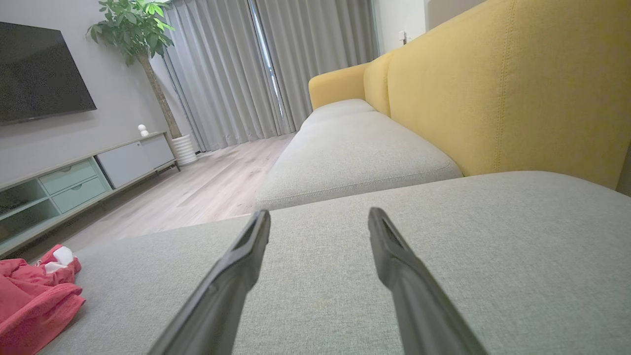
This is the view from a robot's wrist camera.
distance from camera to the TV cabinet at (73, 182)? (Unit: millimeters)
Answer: It's roughly 1749 millimeters from the lens.
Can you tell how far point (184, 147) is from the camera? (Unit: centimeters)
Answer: I'd estimate 309.5 centimeters.
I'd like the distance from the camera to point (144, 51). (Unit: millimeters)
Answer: I'd estimate 2736 millimeters.
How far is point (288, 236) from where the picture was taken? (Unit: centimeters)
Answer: 34.8 centimeters from the camera.
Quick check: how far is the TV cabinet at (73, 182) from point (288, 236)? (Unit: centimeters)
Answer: About 226.8 centimeters, straight-line.
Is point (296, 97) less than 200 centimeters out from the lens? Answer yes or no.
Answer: no
